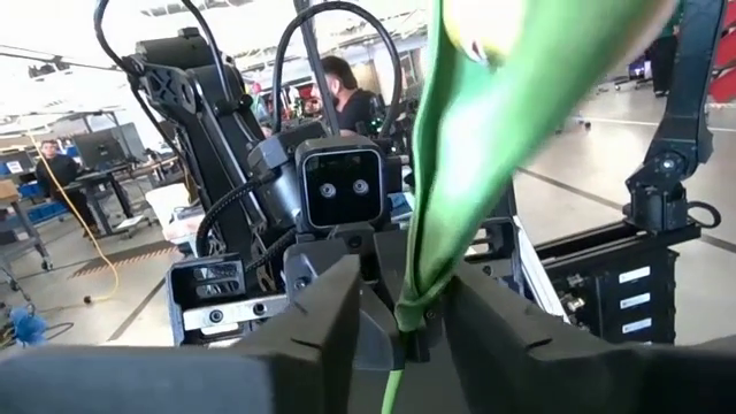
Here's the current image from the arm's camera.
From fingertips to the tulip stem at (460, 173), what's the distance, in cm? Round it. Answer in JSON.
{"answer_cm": 5}

